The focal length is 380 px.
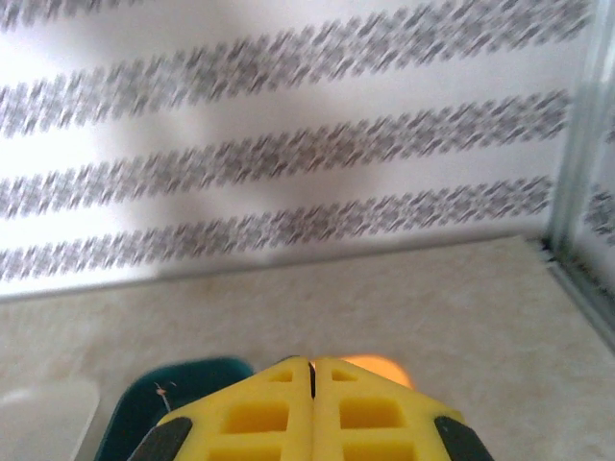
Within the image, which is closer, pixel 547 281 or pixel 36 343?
pixel 547 281

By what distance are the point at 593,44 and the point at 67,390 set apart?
81.9 cm

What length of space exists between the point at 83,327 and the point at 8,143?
319mm

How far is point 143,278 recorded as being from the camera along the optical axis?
732mm

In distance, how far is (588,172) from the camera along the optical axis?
1.824 ft

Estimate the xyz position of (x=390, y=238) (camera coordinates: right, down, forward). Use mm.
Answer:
(147, 7, 670)

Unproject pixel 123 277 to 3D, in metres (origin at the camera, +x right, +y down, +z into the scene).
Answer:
(-0.359, 0.083, 0.732)

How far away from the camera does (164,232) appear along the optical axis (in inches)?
26.58

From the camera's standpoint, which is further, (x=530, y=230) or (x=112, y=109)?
(x=530, y=230)

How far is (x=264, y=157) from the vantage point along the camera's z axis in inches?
23.33

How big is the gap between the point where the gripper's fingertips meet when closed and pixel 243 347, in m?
0.485

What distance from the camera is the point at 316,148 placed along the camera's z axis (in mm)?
583

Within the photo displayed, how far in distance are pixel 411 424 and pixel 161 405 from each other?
494mm

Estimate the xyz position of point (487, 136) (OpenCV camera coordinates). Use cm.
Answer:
(27.0, -14.7, 56.4)

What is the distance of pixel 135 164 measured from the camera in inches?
23.76

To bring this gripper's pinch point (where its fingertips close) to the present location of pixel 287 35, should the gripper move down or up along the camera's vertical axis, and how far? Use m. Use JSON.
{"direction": "up", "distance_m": 0.299}

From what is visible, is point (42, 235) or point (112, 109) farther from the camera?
point (42, 235)

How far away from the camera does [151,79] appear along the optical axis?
53.1cm

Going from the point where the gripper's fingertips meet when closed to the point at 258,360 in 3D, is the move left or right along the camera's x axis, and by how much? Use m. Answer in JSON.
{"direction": "left", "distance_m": 0.070}

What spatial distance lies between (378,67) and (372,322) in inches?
14.07

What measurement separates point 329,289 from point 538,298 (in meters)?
0.306

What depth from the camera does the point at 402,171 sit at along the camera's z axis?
600mm

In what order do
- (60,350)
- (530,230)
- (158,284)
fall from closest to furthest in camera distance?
(60,350)
(530,230)
(158,284)

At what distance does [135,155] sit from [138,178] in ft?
0.132

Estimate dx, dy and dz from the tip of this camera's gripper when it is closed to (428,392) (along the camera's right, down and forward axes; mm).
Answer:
(142, 151, 352)

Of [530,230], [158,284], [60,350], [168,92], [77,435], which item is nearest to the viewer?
[77,435]

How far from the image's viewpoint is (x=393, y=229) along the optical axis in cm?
65.9
